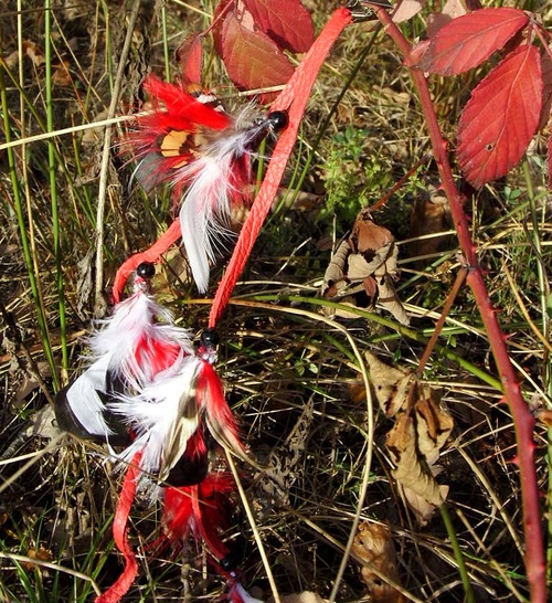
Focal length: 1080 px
Find the distance between the red ribbon @ (279, 154) and the camera.
Answer:
45.9 centimetres
Find the distance between the white feather @ (161, 416) and the camera.
Answer:
45.6 centimetres
Find the distance between the fallen leaf @ (412, 434) and the camera.
Answer:
46.4 centimetres
Find the distance between the red plant stem @ (494, 335) and the camera.
Answer:
42.3 centimetres
